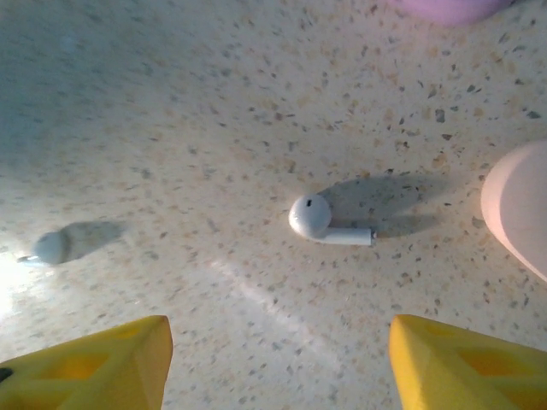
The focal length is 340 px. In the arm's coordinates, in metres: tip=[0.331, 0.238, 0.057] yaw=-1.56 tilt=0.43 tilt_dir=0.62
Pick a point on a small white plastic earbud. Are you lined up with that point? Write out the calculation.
Small white plastic earbud: at (310, 215)
Going straight down, the gripper lands at: (308, 279)
Offset right in the image: about 0.002 m
Offset up in the image: about 0.028 m
Image right, in the arm's axes = (cos(yaw), sin(yaw)) = (cos(-1.56), sin(-1.56)) = (0.011, -1.000)
Image up, in the arm's axes = (-sin(yaw), cos(yaw)) = (1.000, 0.011)
Move = offset right * image right + offset up * image up = 0.002 * (0.011, -1.000) + 0.028 * (1.000, 0.011) = (0.028, -0.002) m
Goal = tip + move = (0.331, 0.238) + (0.028, -0.002) = (0.359, 0.236) m
Length of the move = sqrt(0.028^2 + (-0.002)^2) = 0.028 m
Lined up (within 0.02 m)? 0.028 >= 0.02, so no
